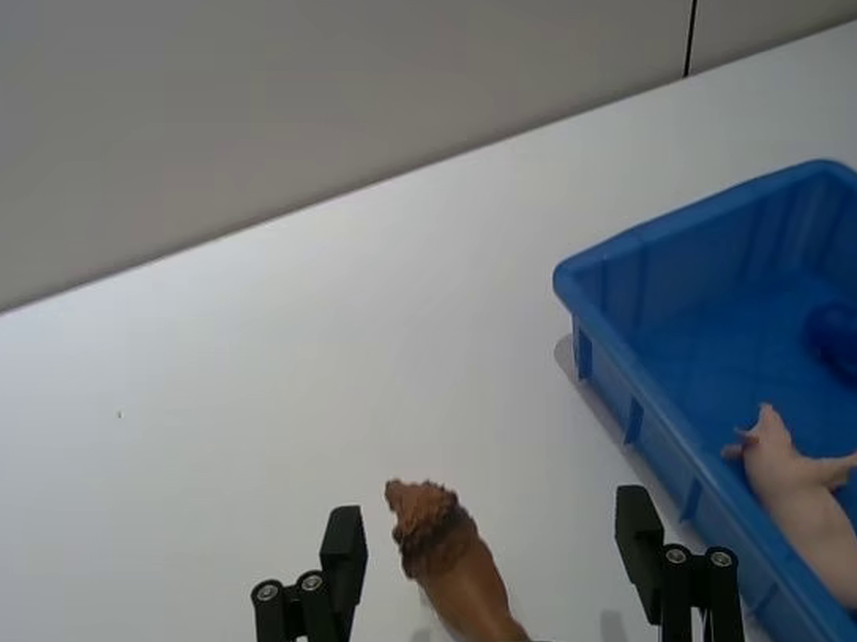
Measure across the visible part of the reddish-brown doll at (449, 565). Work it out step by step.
Real size: about 3.1 cm
Endpoints: (413, 581), (488, 548)
Size in the image = sqrt((488 - 413)^2 + (581 - 548)^2) = 82 px
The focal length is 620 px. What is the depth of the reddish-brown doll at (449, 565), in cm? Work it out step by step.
Depth = focal length * real size / size in the image = 620 * 3.1 / 82 = 23.4 cm
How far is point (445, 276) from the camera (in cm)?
40.2
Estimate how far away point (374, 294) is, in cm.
39.7
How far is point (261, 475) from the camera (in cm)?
32.1
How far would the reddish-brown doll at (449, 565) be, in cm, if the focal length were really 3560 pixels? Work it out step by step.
Depth = focal length * real size / size in the image = 3560 * 3.1 / 82 = 134.6 cm
